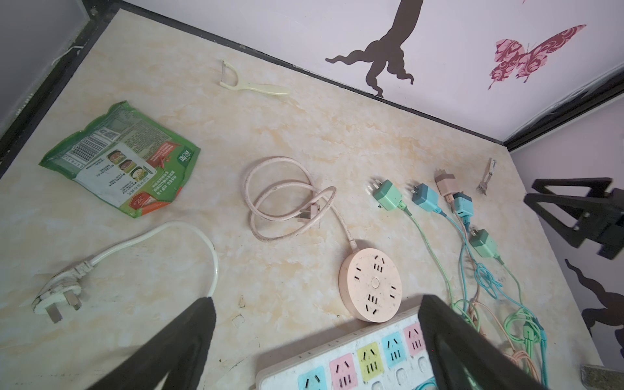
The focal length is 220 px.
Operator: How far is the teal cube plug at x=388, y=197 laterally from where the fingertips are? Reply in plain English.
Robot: To line the gripper up with the teal cube plug at x=388, y=197, it needs to move 14.9 centimeters right.
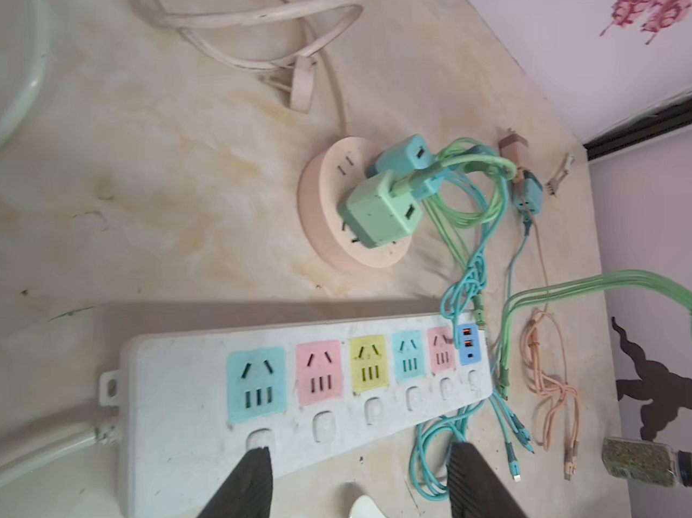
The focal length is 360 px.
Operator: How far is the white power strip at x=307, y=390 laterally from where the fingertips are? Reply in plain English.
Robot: To line the gripper up with the white power strip at x=307, y=390, it needs to move 2.9 centimeters left.
